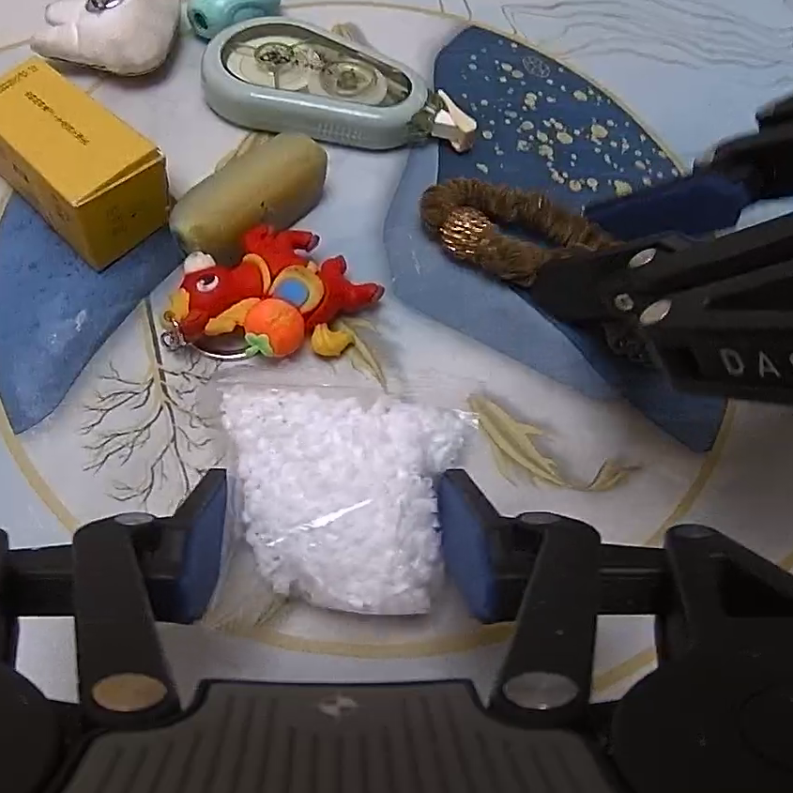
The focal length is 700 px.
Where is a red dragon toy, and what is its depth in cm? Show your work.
Pixel: (274, 298)
Edges: (178, 286), (378, 299)
Size in pixels = sqrt((378 - 178)^2 + (299 - 286)^2) = 200 px
Physical size ≈ 5.4 cm
Depth = focal length * physical size / size in pixels = 700 * 5.4 / 200 = 18.9 cm
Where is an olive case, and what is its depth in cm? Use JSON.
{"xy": [251, 190], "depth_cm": 19.5}
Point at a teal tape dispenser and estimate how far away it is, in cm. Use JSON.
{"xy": [316, 87], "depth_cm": 23.1}
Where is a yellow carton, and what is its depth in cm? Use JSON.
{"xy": [68, 158], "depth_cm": 18.5}
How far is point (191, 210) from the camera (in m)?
0.190
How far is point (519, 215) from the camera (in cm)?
20.5
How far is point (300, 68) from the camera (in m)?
0.236
